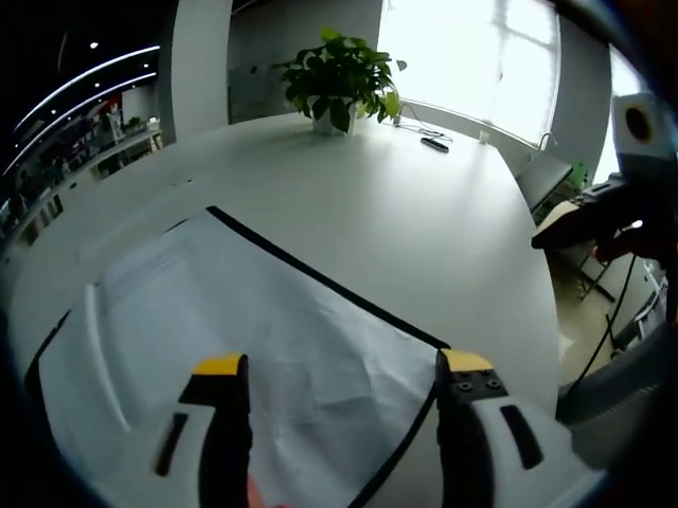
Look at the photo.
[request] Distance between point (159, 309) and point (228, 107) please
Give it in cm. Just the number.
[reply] 317.1
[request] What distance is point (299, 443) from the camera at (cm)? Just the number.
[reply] 8.3
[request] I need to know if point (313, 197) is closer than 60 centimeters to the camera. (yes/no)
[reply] Yes.
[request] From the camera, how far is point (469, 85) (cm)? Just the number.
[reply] 132.0
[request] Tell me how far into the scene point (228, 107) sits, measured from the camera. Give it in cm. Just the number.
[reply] 220.1
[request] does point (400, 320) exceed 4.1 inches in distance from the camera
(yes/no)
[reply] Yes.
